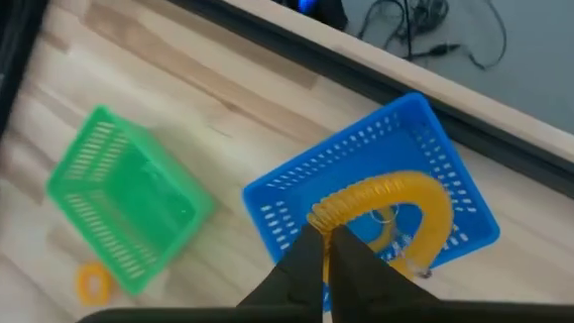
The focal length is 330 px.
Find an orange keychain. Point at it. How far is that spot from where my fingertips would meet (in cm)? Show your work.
Where the fingertips would meet: pixel (321, 239), depth ≈ 10.9 cm
Orange keychain: pixel (94, 297), depth ≈ 38.8 cm
Forward = object depth - fingertip depth = 38.8 - 10.9 = 27.9 cm
Right of the fingertips ≈ -24.4 cm
Down from the fingertips ≈ 11.8 cm
Distance = √(forward² + right² + down²) = √(27.9² + (-24.4)² + 11.8²) = 38.9 cm
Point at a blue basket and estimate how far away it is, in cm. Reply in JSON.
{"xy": [396, 140], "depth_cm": 27.5}
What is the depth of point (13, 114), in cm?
42.3
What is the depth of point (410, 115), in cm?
24.4
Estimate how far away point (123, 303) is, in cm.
37.6
